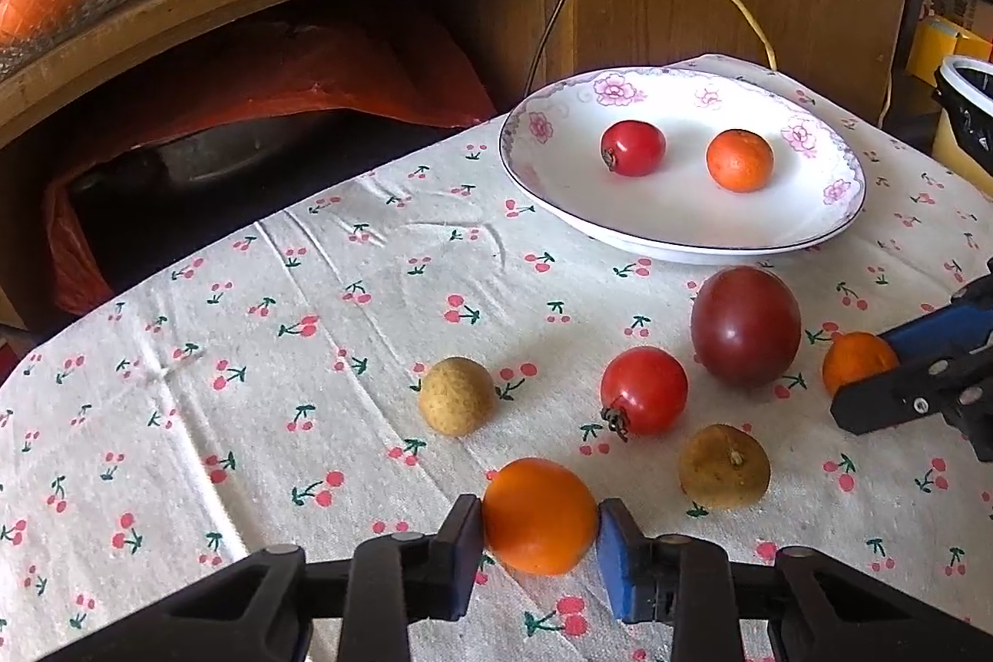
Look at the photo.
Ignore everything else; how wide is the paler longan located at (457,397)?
2.6 centimetres.
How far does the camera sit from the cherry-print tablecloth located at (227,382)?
20.0 centimetres.
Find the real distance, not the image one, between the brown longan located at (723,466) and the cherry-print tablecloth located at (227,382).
18.0 centimetres.
